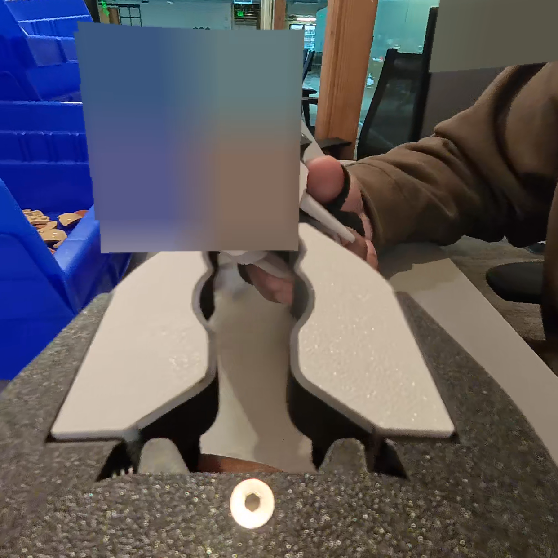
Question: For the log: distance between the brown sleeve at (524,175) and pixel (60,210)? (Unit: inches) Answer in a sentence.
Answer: It comes to 17.3 inches.

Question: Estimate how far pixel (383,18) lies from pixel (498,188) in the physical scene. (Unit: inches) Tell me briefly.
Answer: Around 197.6 inches, point to point.

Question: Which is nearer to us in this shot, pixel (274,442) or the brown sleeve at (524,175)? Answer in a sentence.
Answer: Pixel (274,442) is closest.

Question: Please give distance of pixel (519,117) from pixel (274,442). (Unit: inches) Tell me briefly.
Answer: About 13.6 inches.

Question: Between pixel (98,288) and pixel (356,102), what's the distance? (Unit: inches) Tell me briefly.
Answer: ~67.2 inches

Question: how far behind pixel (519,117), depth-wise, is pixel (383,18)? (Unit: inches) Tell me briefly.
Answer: 153.2 inches, approximately.

